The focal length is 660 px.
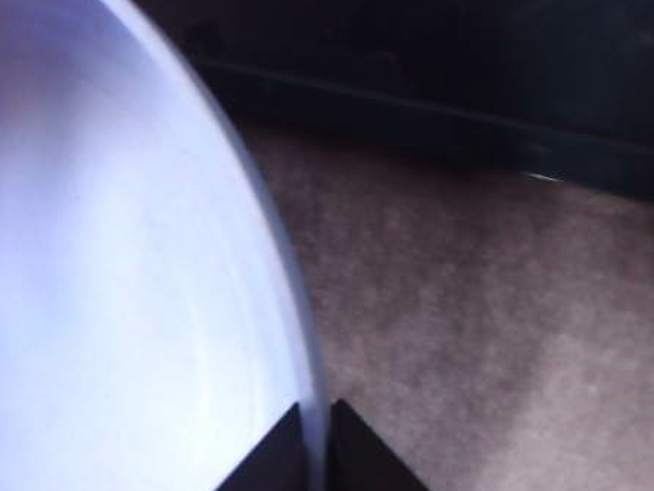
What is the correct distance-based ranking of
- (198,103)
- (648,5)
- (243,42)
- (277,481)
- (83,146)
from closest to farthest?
1. (277,481)
2. (198,103)
3. (648,5)
4. (83,146)
5. (243,42)

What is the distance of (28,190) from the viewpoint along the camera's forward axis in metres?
0.168

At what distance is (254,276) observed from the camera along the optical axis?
12.5 centimetres

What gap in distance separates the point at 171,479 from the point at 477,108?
11.1 centimetres

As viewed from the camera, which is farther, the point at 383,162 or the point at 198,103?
the point at 383,162

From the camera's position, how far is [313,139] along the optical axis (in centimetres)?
17.2

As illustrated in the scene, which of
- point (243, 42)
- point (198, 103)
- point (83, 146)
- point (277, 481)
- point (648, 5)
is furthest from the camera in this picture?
point (243, 42)

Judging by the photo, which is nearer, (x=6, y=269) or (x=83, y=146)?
(x=83, y=146)

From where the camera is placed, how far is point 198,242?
142 mm

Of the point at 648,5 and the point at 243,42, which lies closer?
the point at 648,5

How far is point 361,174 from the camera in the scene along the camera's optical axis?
0.547ft

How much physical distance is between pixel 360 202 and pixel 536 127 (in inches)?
1.83

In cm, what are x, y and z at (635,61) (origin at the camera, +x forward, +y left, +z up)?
(13.3, -6.1, 3.6)

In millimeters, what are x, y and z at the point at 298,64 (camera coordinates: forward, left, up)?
(168, 7, 46)

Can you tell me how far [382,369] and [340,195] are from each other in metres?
0.046

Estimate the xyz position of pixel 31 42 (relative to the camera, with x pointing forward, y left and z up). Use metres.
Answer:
(0.150, 0.066, 0.046)

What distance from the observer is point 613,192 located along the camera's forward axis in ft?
0.444

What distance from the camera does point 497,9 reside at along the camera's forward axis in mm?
145

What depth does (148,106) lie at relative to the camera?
13.8 centimetres

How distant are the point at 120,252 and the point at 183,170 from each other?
0.032 metres

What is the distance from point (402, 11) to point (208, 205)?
0.065 meters

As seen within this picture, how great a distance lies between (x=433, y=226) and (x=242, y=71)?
65 millimetres

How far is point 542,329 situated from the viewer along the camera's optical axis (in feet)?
0.488
